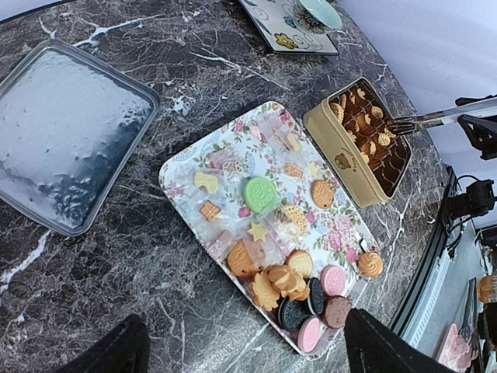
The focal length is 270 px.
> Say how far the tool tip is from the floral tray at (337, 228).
Around 30.0 cm
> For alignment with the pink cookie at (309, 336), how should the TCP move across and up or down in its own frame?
Right by 7.7 cm, then down by 18.4 cm
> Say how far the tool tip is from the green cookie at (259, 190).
Around 22.2 cm
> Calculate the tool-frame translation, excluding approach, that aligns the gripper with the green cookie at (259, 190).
Right by 1.7 cm, then down by 4.1 cm
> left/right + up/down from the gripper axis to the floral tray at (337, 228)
Right by 13.2 cm, then down by 11.3 cm
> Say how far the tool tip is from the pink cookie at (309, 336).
Around 23.2 cm
